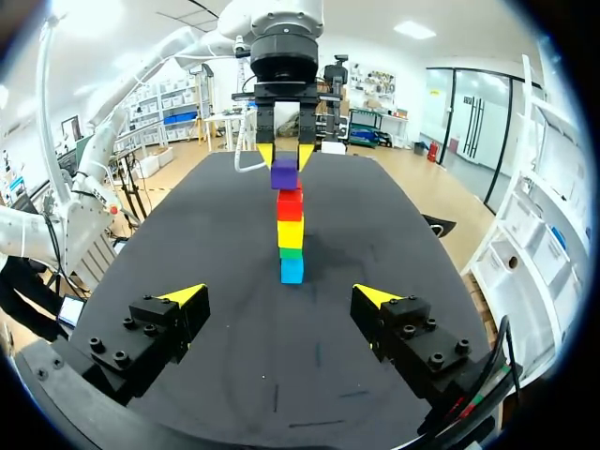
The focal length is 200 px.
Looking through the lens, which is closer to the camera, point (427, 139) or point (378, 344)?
point (378, 344)

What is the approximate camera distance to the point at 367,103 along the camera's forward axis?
3.694 meters

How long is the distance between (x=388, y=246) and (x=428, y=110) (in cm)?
513.0

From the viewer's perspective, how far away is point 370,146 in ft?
12.234

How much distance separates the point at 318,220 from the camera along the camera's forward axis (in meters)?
0.398

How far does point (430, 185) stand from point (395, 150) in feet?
5.520

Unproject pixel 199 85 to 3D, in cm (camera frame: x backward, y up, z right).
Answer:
(-326.6, 286.2, -190.6)

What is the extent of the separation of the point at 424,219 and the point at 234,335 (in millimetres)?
468

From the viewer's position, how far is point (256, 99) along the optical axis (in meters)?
0.207

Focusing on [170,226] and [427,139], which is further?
[427,139]

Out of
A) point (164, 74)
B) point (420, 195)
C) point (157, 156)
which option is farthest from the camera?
point (164, 74)

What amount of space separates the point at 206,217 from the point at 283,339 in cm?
29.5

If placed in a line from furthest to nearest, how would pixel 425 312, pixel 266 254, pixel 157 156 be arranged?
pixel 157 156 > pixel 266 254 > pixel 425 312

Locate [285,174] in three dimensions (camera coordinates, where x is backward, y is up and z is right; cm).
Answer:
(-22.9, 5.1, -0.2)

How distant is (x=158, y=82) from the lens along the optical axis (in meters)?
3.182

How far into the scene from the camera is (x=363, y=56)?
3.083 m

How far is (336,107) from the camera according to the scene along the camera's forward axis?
7.264 ft

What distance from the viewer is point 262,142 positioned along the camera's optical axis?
0.228 metres

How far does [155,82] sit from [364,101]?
16.542 ft

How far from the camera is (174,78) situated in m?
3.170

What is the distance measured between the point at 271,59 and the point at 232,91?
177.94 inches

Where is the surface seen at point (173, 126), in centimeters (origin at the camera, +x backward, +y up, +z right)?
(-387.5, 224.3, -276.6)
